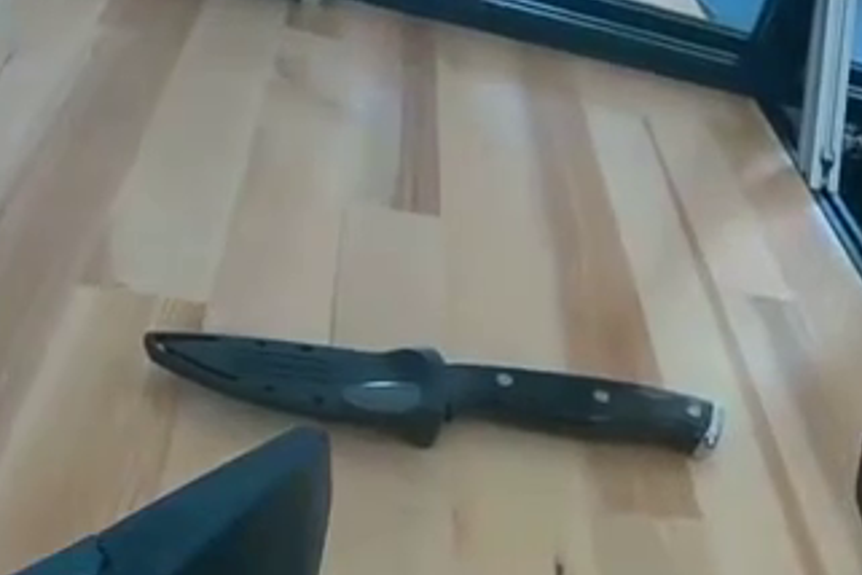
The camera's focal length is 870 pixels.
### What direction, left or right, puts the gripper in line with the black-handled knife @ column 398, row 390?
left

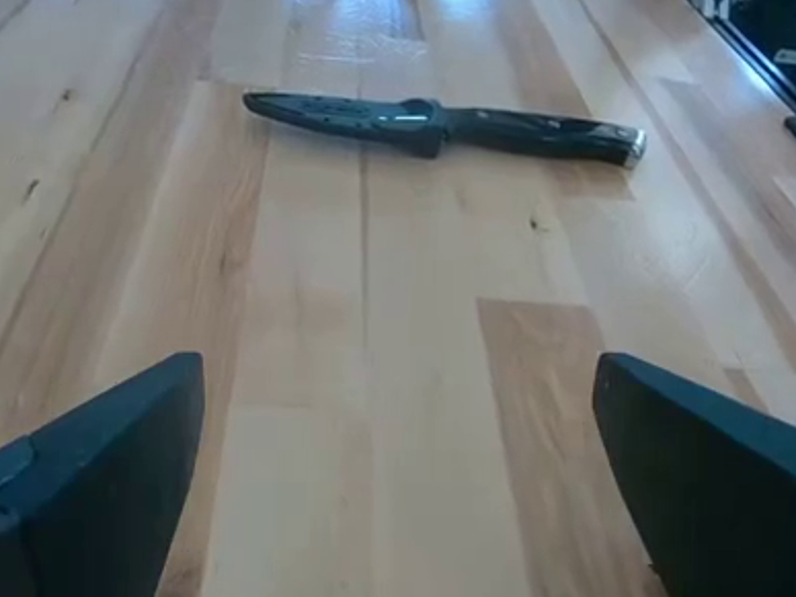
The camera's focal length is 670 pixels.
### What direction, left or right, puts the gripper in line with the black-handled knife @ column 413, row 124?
right

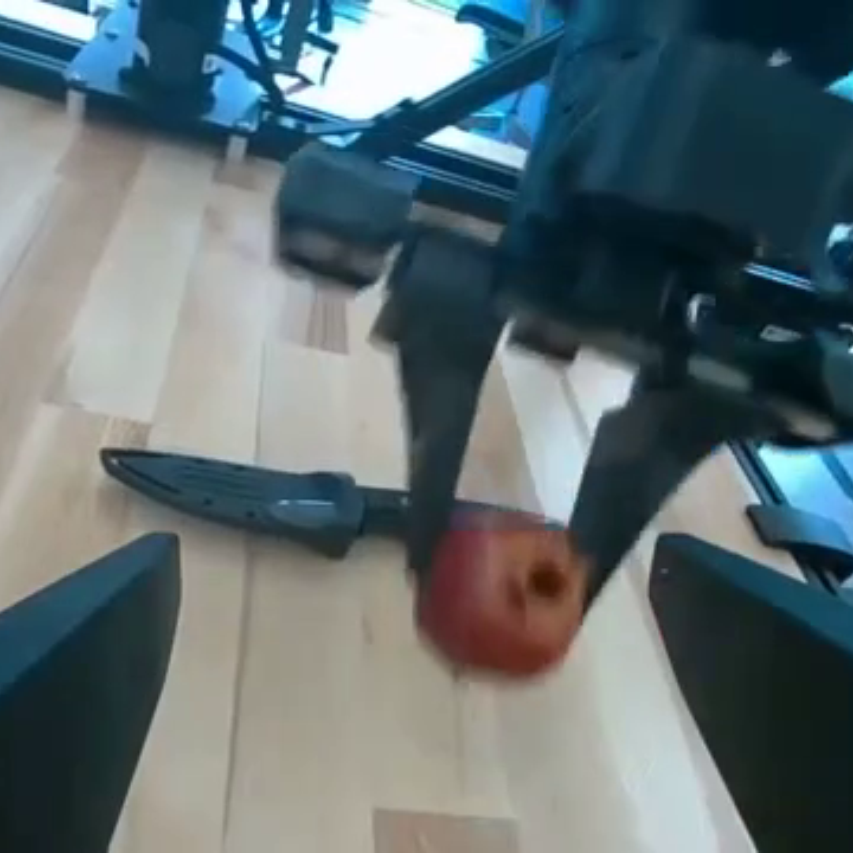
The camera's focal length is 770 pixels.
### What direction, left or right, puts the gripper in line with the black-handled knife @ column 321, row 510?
left

